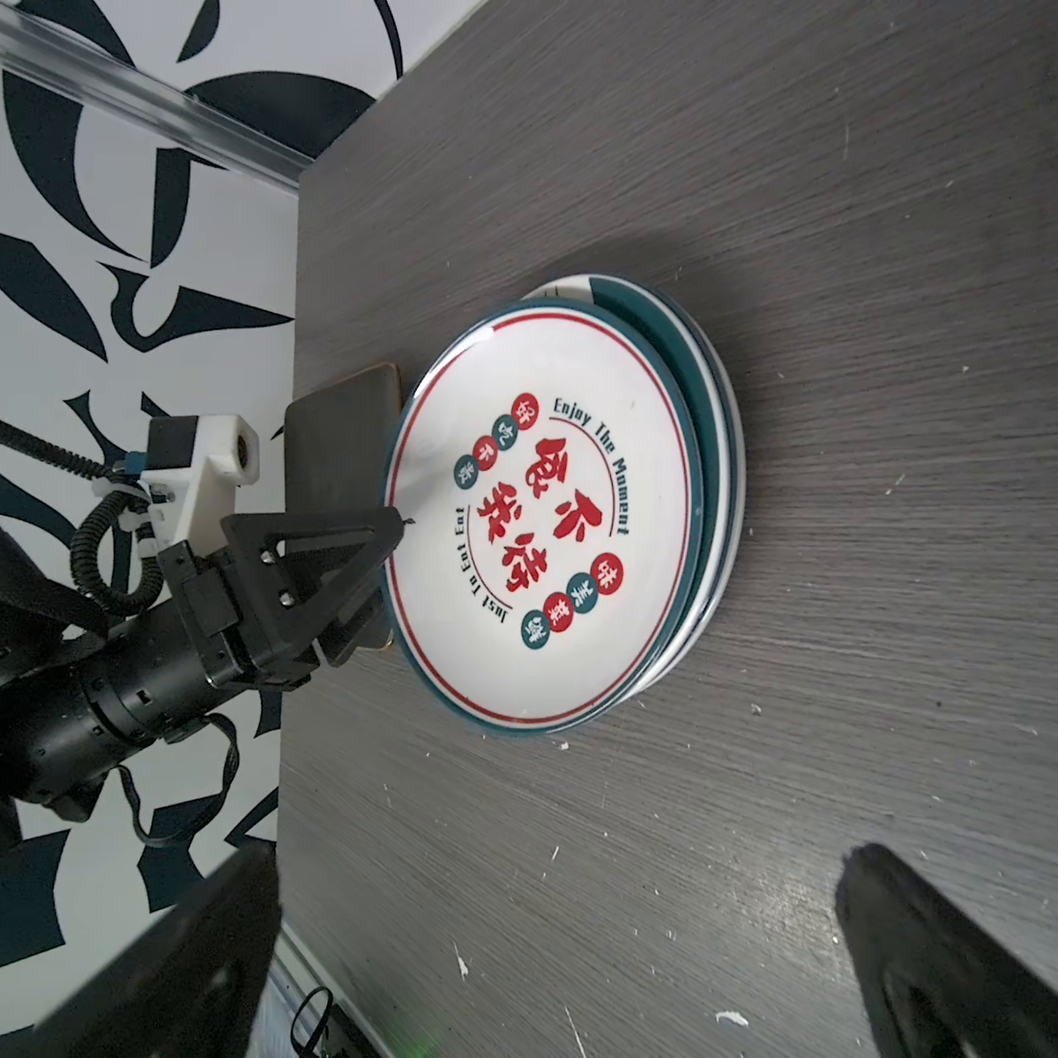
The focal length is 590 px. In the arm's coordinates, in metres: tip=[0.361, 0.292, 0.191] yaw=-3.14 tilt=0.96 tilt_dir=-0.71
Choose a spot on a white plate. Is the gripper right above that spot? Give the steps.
White plate: at (546, 443)
Spot straight below the gripper: (909, 718)
Offset right in the picture ≈ -0.151 m
Offset up in the picture ≈ 0.116 m
Picture right, in the arm's axes = (cos(yaw), sin(yaw)) = (cos(-3.14), sin(-3.14)) = (-1.000, -0.002)
Picture up, in the arm's axes = (-sin(yaw), cos(yaw)) = (0.002, -1.000)
Move = offset right × picture right + offset up × picture up = -0.151 × (-1.000, -0.002) + 0.116 × (0.002, -1.000) = (0.151, -0.116) m
Target = tip + move = (0.361, 0.292) + (0.151, -0.116) = (0.512, 0.176) m
Length of the move = √(0.151² + (-0.116)²) = 0.190 m
Lined up (within 0.02 m)? 0.190 ≥ 0.02, so no
